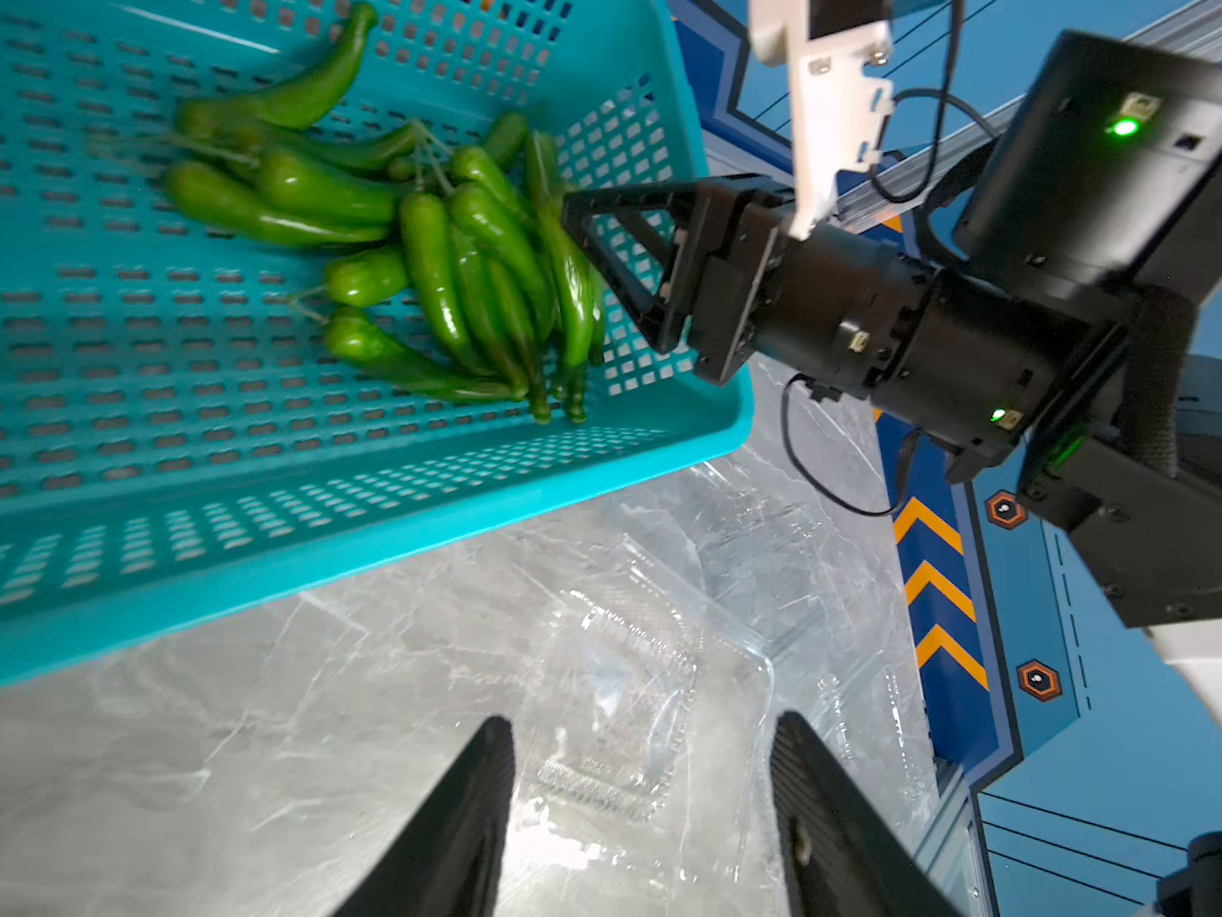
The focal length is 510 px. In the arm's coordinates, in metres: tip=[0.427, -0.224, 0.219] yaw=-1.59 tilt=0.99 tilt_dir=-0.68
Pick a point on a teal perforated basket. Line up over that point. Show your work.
Teal perforated basket: at (172, 469)
Going straight down, the gripper lands at: (354, 652)
Gap right in the picture ≈ -0.074 m
Gap up in the picture ≈ 0.070 m
Picture right, in the arm's axes = (cos(yaw), sin(yaw)) = (cos(-1.59), sin(-1.59)) = (-0.019, -1.000)
Picture up, in the arm's axes = (-sin(yaw), cos(yaw)) = (1.000, -0.019)
Move = gap right × picture right + gap up × picture up = -0.074 × (-0.019, -1.000) + 0.070 × (1.000, -0.019) = (0.071, 0.073) m
Target = tip + move = (0.427, -0.224) + (0.071, 0.073) = (0.498, -0.151) m
Length of the move = √(0.071² + 0.073²) = 0.102 m
Already lined up (within 0.02 m)? 0.102 ≥ 0.02, so no
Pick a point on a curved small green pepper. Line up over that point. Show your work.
Curved small green pepper: at (213, 199)
Going straight down, the gripper lands at: (354, 652)
Gap right in the picture ≈ -0.079 m
Gap up in the picture ≈ 0.167 m
Picture right, in the arm's axes = (cos(yaw), sin(yaw)) = (cos(-1.59), sin(-1.59)) = (-0.019, -1.000)
Picture up, in the arm's axes = (-sin(yaw), cos(yaw)) = (1.000, -0.019)
Move = gap right × picture right + gap up × picture up = -0.079 × (-0.019, -1.000) + 0.167 × (1.000, -0.019) = (0.169, 0.076) m
Target = tip + move = (0.427, -0.224) + (0.169, 0.076) = (0.596, -0.148) m
Length of the move = √(0.169² + 0.076²) = 0.185 m
Already lined up (within 0.02 m)? 0.185 ≥ 0.02, so no
